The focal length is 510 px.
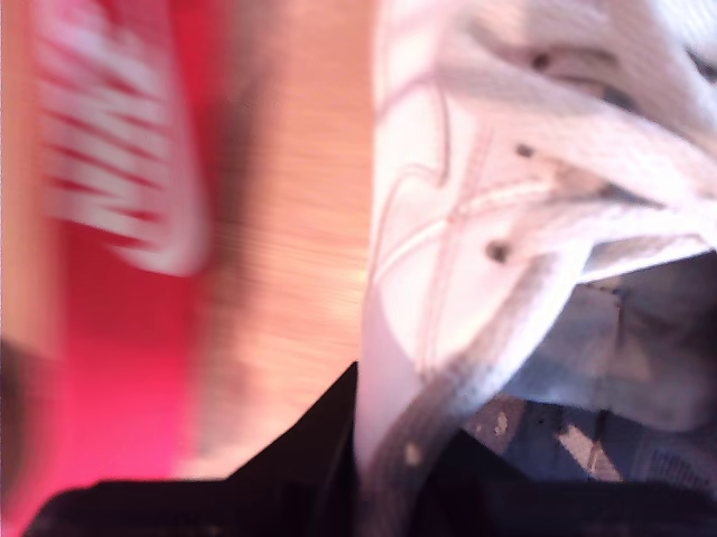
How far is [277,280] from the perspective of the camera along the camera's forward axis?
214 mm

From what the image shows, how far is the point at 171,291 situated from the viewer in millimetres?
222

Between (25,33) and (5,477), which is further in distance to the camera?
(5,477)

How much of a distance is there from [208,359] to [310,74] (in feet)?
0.44

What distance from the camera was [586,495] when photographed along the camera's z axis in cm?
5.5

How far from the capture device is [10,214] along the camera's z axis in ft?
0.83

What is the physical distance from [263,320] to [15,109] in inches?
6.08

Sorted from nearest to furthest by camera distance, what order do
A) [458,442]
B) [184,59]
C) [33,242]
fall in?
[458,442] < [184,59] < [33,242]

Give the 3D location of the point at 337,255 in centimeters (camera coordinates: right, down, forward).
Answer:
(-1.1, -0.5, 20.3)

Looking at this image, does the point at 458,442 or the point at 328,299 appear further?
the point at 328,299

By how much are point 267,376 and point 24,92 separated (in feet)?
0.56

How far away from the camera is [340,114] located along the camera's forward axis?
19.1 centimetres

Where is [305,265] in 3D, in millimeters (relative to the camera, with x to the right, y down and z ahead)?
(-25, -1, 209)

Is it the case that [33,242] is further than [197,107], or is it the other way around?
[33,242]

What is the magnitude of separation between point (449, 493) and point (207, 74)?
18.6 cm

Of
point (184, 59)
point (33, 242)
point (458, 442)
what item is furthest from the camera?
point (33, 242)

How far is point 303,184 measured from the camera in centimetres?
20.2

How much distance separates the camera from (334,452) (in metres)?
0.09

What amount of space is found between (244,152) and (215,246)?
44 mm

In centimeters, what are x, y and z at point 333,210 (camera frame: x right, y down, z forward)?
(-1.3, -2.3, 20.0)

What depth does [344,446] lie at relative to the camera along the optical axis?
0.09 m

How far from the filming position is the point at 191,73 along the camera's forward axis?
0.20 meters

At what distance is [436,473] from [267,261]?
0.487ft
